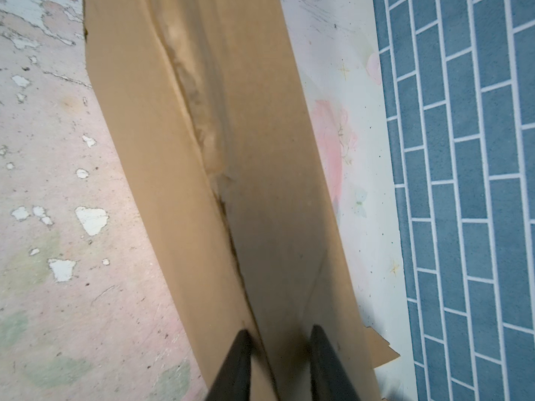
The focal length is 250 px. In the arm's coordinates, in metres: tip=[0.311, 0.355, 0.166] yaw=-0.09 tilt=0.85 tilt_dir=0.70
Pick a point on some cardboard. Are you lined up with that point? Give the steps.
Cardboard: at (191, 61)
Going straight down, the gripper lands at: (273, 341)
Gap right in the picture ≈ -0.038 m
Gap up in the picture ≈ 0.082 m
Picture right, in the arm's axes = (cos(yaw), sin(yaw)) = (cos(-0.09), sin(-0.09)) = (0.996, -0.090)
Picture up, in the arm's axes = (-sin(yaw), cos(yaw)) = (0.090, 0.996)
Move = gap right * picture right + gap up * picture up = -0.038 * (0.996, -0.090) + 0.082 * (0.090, 0.996) = (-0.030, 0.085) m
New position = tip + move = (0.311, 0.355) + (-0.030, 0.085) = (0.281, 0.440) m
Length of the move = sqrt((-0.030)^2 + 0.085^2) = 0.090 m
Lined up (within 0.02 m)? 0.090 >= 0.02, so no
